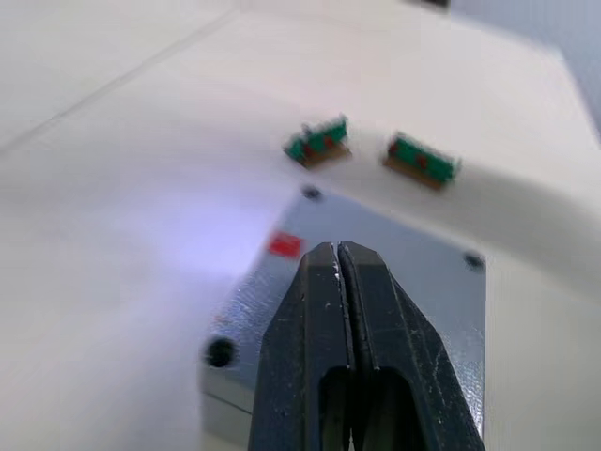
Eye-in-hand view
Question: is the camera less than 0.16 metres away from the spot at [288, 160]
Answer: No

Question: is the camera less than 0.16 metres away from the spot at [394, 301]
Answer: Yes

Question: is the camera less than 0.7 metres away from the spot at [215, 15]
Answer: Yes

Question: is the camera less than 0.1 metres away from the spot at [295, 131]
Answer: No

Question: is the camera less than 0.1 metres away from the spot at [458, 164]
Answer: No

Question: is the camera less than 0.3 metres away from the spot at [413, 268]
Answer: Yes

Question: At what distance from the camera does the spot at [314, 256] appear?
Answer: 0.086 metres

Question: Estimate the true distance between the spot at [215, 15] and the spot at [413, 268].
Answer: 0.394 metres

